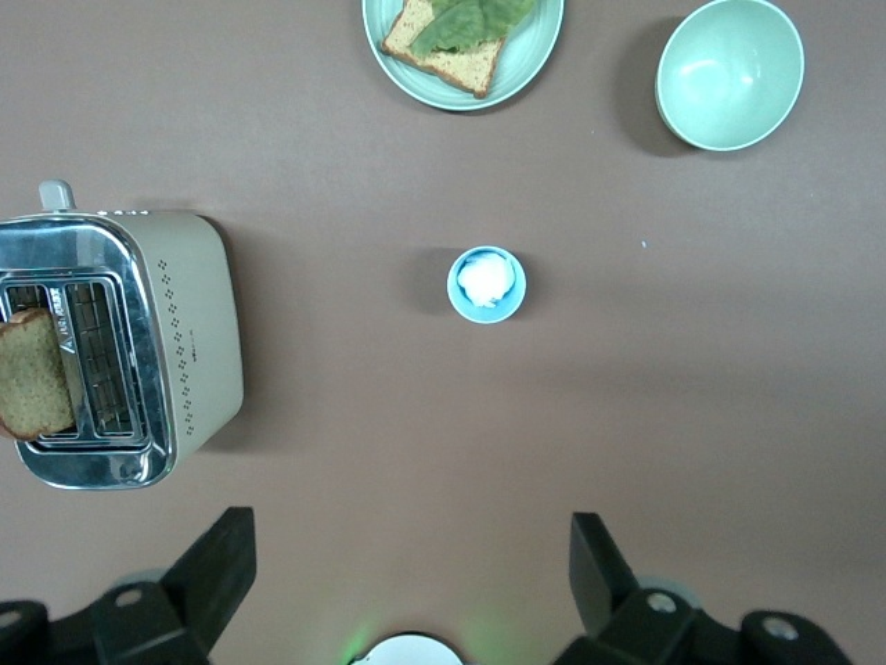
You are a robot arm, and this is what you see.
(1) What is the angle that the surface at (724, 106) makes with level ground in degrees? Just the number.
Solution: 11
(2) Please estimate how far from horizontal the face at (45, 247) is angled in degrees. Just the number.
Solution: 2
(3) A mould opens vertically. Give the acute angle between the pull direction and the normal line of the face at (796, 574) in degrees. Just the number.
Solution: 0
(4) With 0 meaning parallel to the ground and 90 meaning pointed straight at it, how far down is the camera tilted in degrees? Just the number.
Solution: 77
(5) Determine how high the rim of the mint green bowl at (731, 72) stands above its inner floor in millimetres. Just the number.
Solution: 36
